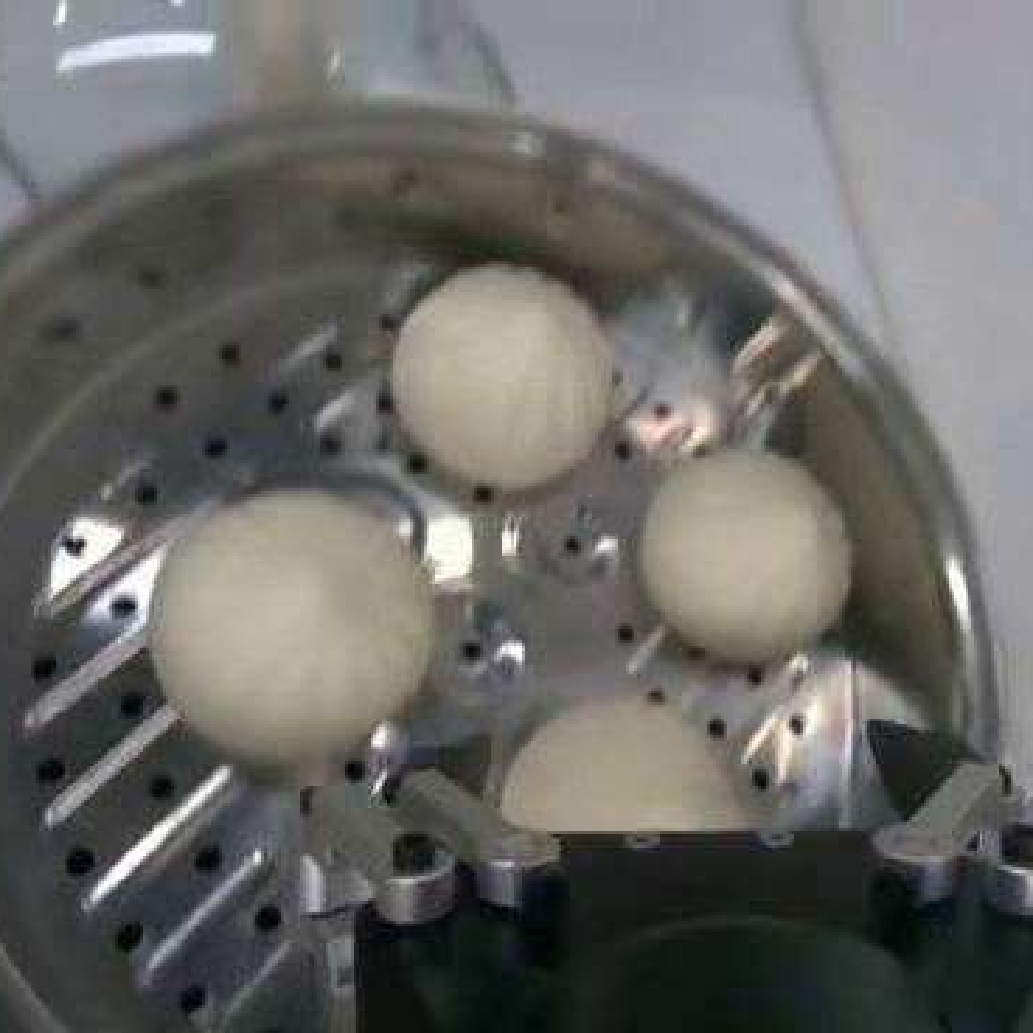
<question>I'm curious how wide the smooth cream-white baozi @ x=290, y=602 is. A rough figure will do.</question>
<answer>7cm</answer>
